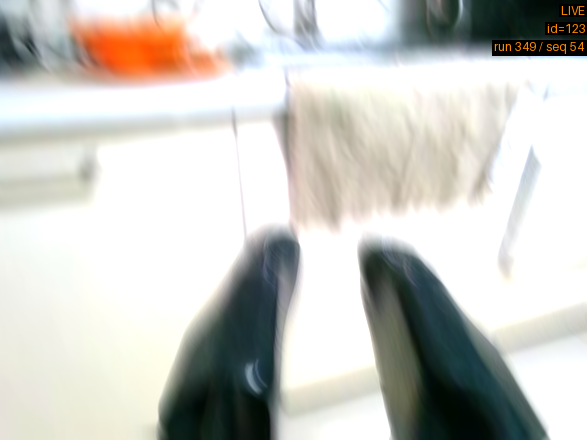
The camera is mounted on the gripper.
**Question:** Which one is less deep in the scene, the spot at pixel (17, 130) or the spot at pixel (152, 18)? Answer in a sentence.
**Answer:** The spot at pixel (17, 130) is the nearer one.

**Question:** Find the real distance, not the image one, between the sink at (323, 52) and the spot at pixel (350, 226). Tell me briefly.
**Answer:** Around 510 millimeters, point to point.

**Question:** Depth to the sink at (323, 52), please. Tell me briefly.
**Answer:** Somewhere near 954 millimeters.

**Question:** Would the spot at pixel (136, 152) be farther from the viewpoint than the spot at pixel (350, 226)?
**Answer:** no

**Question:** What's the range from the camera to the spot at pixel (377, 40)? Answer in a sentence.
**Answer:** It's roughly 1057 millimeters from the lens.

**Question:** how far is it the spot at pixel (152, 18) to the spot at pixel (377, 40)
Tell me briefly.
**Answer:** 591 millimeters or so.

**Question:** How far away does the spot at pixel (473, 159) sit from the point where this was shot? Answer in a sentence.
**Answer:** The spot at pixel (473, 159) sits about 669 millimeters away.

